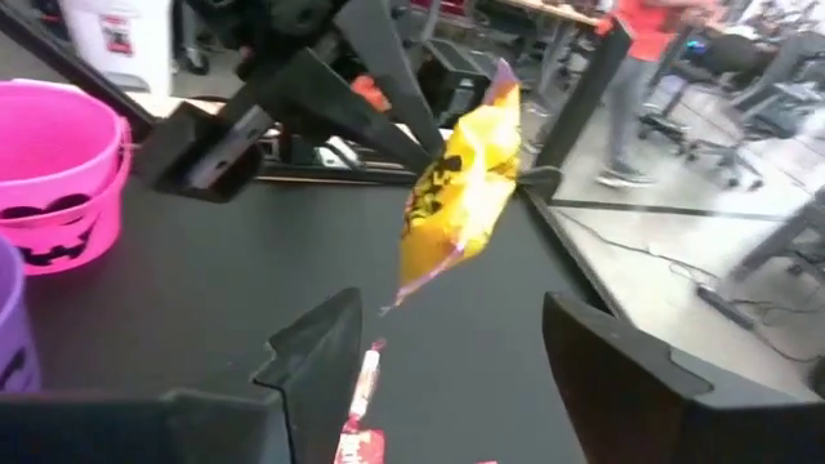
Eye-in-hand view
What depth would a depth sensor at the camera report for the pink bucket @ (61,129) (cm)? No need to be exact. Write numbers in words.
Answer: thirty-eight centimetres
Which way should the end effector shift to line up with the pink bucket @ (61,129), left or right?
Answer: left
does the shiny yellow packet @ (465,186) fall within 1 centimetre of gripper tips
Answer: no
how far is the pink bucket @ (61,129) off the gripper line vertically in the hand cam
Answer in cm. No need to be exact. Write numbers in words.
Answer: up by one centimetre
